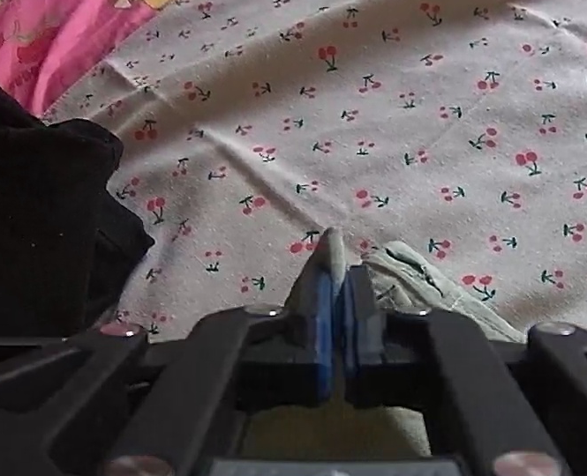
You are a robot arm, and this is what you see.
Operator: Do you think the point at (x=544, y=38) or the point at (x=101, y=87) is closer to the camera?
Options: the point at (x=544, y=38) | the point at (x=101, y=87)
Robot: the point at (x=544, y=38)
Operator: What's the spatial distance between the point at (x=79, y=208) and the point at (x=186, y=233)?
Options: 1.5 centimetres | 6.1 centimetres | 3.8 centimetres | 2.4 centimetres
Robot: 6.1 centimetres
Operator: Along the viewing direction, how far away is the point at (x=79, y=208)?
Options: 62.9 centimetres | 34.0 centimetres
Robot: 34.0 centimetres
Operator: How far away from the viewer does the point at (x=283, y=339) sit?
Options: 44.3 centimetres | 4.7 centimetres | 21.0 centimetres | 10.0 centimetres
Robot: 10.0 centimetres
